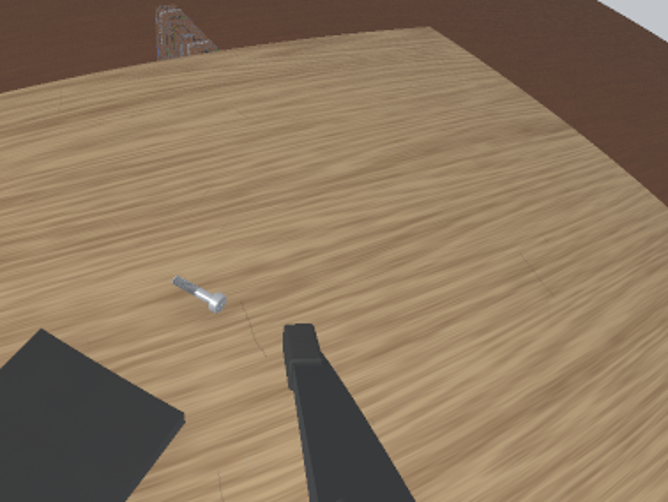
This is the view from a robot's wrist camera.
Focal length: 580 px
Input: closer one? the tile seen at (53, 444) / the bolt seen at (202, 294)
Output: The tile
Input: Report the depth value at the point at (30, 186). Roughly is fine.
Output: 306 mm
Input: How far is the point at (326, 129) from me, looking through this camera? Roughly is fine.
Output: 389 mm
Input: please estimate depth for the point at (599, 403)
Roughly is fine.
Output: 258 mm
